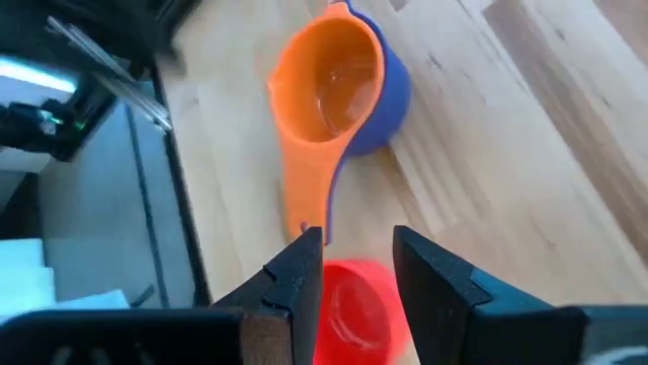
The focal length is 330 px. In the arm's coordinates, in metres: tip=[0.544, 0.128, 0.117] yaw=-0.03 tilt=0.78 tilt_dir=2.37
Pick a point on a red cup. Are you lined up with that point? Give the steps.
Red cup: pixel (362, 331)
Going straight down, the gripper lands at: (457, 234)
Gap right in the image ~ -0.064 m
Gap up in the image ~ -0.066 m
Image right, in the arm's axes = (cos(yaw), sin(yaw)) = (cos(-0.03), sin(-0.03)) = (1.000, -0.030)
Image up, in the arm's axes = (-sin(yaw), cos(yaw)) = (0.030, 1.000)
Move = gap right * image right + gap up * image up = -0.064 * (1.000, -0.030) + (-0.066) * (0.030, 1.000) = (-0.066, -0.064) m
Goal = tip + move = (0.544, 0.128) + (-0.066, -0.064) = (0.478, 0.064) m
Distance to move = sqrt((-0.066)**2 + (-0.064)**2) = 0.092 m
Lined up (within 0.02 m)? 0.092 >= 0.02, so no
